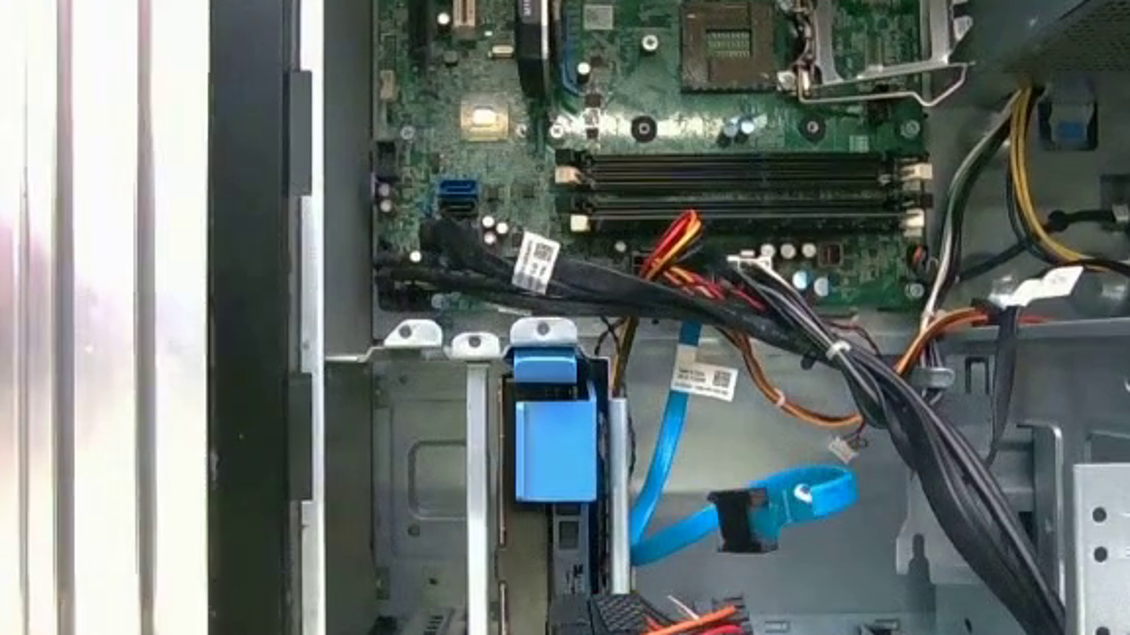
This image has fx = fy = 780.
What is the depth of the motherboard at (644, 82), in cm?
34.2
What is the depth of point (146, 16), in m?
0.373
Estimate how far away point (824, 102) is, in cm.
34.6
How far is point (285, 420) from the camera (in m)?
0.191
